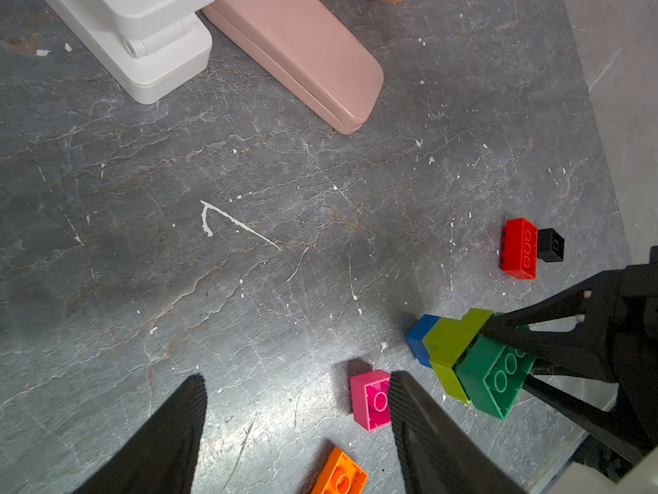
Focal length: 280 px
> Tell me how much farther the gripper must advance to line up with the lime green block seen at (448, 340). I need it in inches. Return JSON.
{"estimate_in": 3.8}
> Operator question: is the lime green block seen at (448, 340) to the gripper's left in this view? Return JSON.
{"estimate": false}
